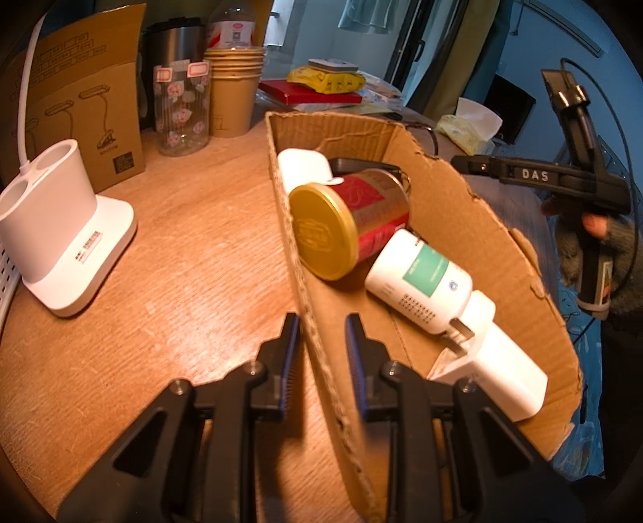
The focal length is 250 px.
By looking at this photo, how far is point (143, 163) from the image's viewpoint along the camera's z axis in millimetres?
187

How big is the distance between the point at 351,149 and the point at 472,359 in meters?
0.197

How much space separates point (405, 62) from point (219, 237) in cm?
117.4

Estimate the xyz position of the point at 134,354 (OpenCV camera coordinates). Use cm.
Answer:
(-10.0, 5.1, 9.8)

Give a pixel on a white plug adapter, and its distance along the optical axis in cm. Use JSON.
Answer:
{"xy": [494, 362], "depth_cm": 8.2}

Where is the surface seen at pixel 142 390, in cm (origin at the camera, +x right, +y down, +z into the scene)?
(-9.1, 6.7, 8.8)

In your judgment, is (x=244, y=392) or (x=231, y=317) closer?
(x=244, y=392)

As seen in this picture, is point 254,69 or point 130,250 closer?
point 130,250

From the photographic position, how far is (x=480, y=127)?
1.328 feet

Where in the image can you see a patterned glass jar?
(183,109)

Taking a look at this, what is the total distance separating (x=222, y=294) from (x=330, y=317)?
0.065 metres

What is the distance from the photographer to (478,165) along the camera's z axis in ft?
0.569

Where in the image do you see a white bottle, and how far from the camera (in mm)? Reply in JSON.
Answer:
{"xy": [422, 278], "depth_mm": 121}

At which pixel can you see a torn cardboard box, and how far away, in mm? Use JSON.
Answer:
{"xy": [462, 209], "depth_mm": 151}

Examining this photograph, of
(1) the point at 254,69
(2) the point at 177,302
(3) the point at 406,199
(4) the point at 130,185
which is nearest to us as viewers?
(2) the point at 177,302

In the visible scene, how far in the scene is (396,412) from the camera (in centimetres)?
6.2

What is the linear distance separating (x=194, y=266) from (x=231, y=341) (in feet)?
0.184

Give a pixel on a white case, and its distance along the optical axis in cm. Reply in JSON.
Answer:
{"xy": [302, 165], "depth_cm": 17.1}

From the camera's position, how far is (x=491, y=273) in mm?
131

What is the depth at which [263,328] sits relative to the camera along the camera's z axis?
0.129 metres

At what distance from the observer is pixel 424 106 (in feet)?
3.056

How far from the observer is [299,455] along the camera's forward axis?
0.090 metres

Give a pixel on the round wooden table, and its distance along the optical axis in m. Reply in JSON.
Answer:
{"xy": [193, 241], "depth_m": 0.155}
